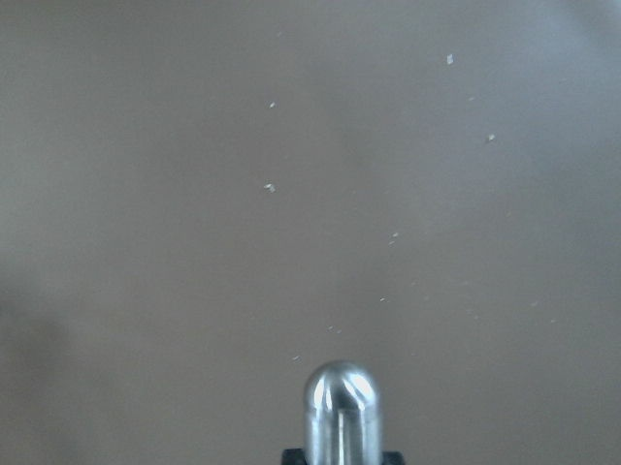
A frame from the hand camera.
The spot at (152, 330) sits 12.2 in from the camera.
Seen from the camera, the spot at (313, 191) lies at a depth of 13.1 in.
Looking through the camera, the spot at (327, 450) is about 6.3 in away.
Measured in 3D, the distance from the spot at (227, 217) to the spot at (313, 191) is 2.6 in.
